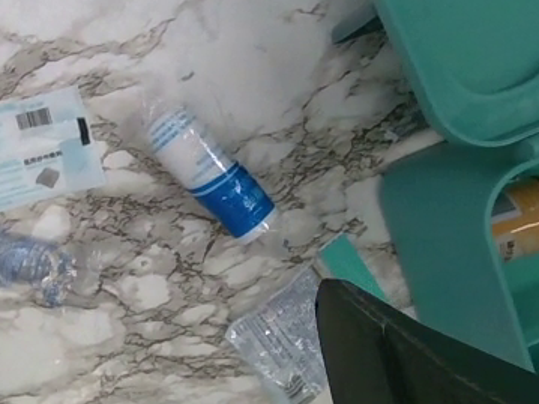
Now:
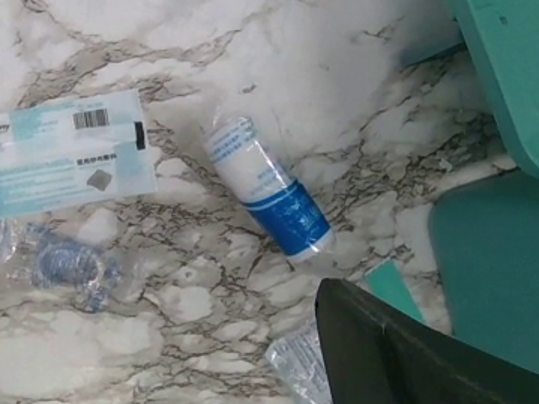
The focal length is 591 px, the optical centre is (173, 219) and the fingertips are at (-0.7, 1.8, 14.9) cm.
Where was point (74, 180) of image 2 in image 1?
[23, 180]
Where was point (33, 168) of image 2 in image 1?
out of view
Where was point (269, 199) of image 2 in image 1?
[211, 184]
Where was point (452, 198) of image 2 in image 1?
[400, 169]
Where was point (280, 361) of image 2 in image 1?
[240, 341]
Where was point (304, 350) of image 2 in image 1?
[262, 329]
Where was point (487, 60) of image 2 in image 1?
[397, 32]
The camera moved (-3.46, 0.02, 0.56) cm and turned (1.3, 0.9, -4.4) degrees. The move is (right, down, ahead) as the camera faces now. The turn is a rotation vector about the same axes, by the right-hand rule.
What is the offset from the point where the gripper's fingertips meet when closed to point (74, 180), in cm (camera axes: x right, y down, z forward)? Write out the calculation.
Same point in image 1: (23, 180)
Lens distortion: small
Without the rotation = (23, 180) rotated by (-1.3, -0.9, 4.4) degrees = (16, 182)
Parallax in x = 16 - 74 = -58 px
Pixels from centre = 16 - 173 = -157 px
Depth = (focal length * move right - pixels from centre * move ahead) / parallax = (591 * (-3.46) - (-157) * 0.56) / (-58) = (-2044.86 - (-87.92)) / (-58) = -1956.94 / (-58) = 33.7 cm
Right of the camera = (x - centre x) * depth / focal length = (74 - 173) * 33.7 / 591 = -5.6 cm
Down from the camera = (y - centre y) * depth / focal length = (180 - 219) * 33.7 / 591 = -2.2 cm
From the fingertips = (right, down, depth) - fingertips = (-5.6, -2.2, 33.7) - (-0.7, 1.8, 14.9) = (-4.9, -4.0, 18.8) cm
Would closing now pinch that exact spot? no
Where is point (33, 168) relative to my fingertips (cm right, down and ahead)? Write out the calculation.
Same point in image 1: out of view, so can't triangulate
Depth by eye ≈ 33.2 cm
Right of the camera = (x - centre x) * depth / focal length = (33 - 173) * 33.2 / 591 = -7.9 cm
Down from the camera = (y - centre y) * depth / focal length = (168 - 219) * 33.2 / 591 = -2.9 cm
From the fingertips = (right, down, depth) - fingertips = (-7.9, -2.9, 33.2) - (-0.7, 1.8, 14.9) = (-7.2, -4.7, 18.3) cm
Would closing now pinch that exact spot? no
